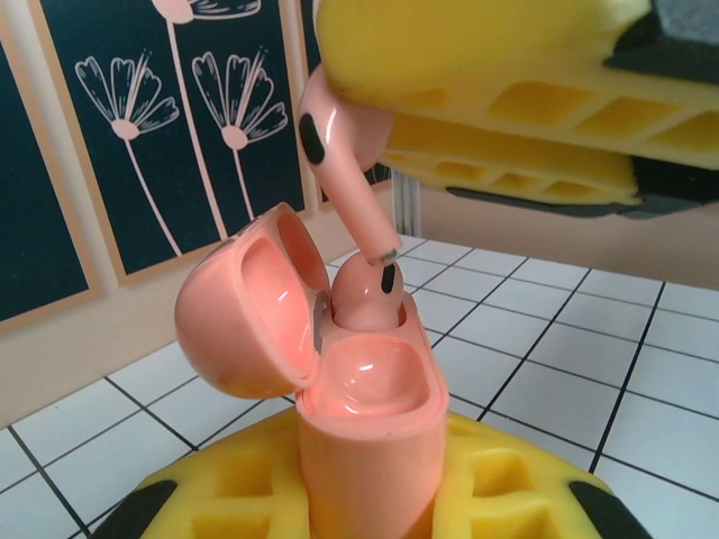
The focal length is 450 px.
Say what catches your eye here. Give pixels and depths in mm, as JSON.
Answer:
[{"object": "salmon-pink charging case", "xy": [365, 427], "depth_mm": 55}]

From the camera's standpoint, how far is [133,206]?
527 millimetres

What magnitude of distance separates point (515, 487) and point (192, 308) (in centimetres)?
5.4

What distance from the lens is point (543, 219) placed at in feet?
2.585

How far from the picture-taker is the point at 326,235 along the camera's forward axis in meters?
0.800

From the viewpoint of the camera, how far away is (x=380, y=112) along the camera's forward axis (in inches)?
2.60

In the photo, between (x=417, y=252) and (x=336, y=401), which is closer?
(x=336, y=401)

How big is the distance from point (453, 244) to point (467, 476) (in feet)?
2.907

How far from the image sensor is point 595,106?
55 mm

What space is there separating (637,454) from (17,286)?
0.607 meters

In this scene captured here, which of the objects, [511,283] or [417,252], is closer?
[511,283]

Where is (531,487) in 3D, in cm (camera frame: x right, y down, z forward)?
(2.4, 3.0, 6.2)

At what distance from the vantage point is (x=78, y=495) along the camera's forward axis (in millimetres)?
377

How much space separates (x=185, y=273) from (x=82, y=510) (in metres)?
0.305

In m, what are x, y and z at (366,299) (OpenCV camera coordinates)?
(0.002, 0.005, 0.081)

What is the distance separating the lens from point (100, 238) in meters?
0.506

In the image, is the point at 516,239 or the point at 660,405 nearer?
the point at 660,405

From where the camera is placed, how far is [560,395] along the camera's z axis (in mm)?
443
